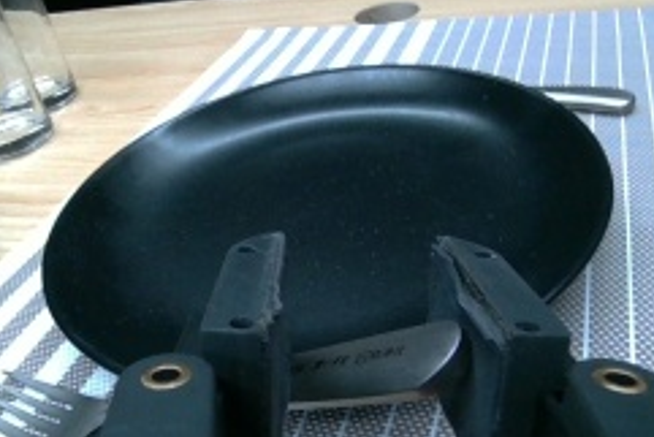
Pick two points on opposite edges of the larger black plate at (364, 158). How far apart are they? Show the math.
Physical size ≈ 20.4 cm
Edge pixels: (45, 266), (600, 150)
Size in pixels = √((600 - 45)² + (266 - 150)²) = 567 px
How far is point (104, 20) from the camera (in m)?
0.59
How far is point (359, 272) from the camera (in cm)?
21.2
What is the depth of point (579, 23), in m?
0.37
